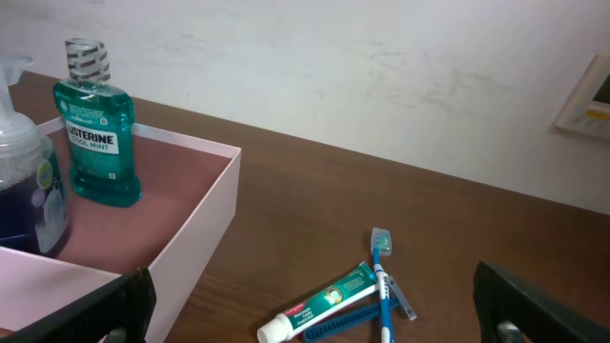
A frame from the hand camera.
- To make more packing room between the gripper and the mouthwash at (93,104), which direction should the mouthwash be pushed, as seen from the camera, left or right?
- left
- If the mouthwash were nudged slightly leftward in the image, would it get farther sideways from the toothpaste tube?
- yes
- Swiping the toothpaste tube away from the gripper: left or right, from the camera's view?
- right
